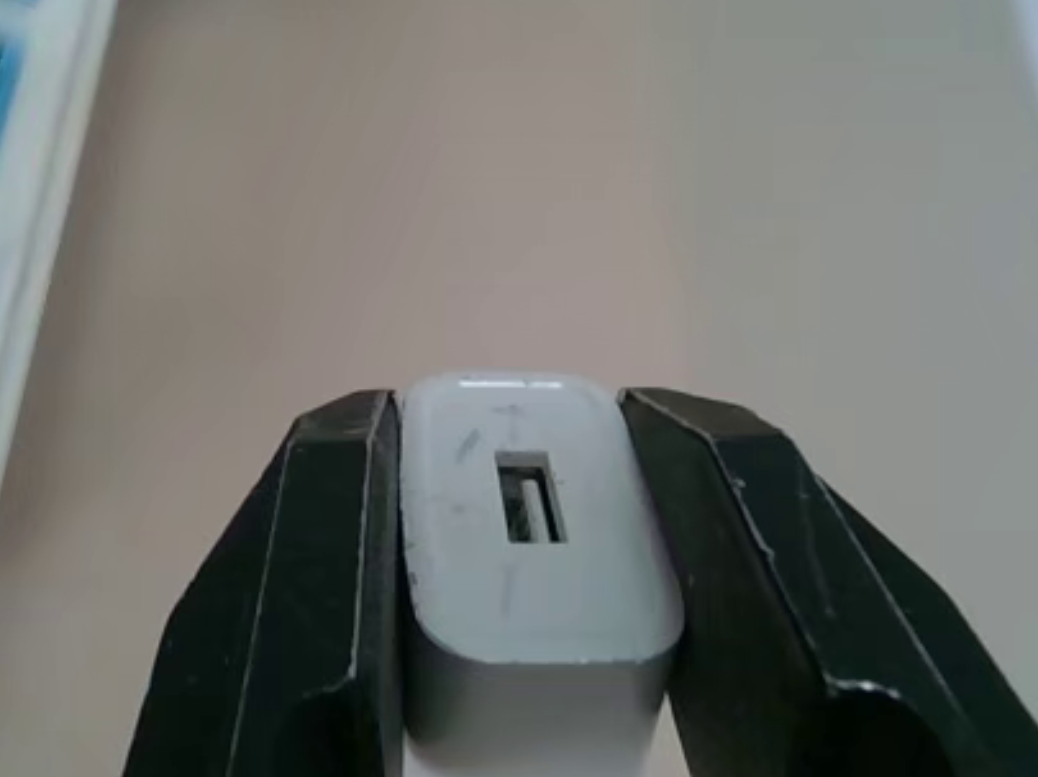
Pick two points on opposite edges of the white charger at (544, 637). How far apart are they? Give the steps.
Actual size: about 2.0 cm
Edges: (409, 639), (679, 636)
Size in pixels = sqrt((679 - 409)^2 + (639 - 636)^2) = 270 px
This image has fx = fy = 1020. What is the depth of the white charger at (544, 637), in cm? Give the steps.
Depth = focal length * actual size / size in pixels = 1020 * 2.0 / 270 = 7.6 cm
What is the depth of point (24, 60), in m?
0.183
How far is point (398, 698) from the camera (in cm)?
7.2
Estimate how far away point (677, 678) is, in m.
0.079
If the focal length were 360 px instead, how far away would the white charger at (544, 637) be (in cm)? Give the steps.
Depth = focal length * actual size / size in pixels = 360 * 2.0 / 270 = 2.7 cm
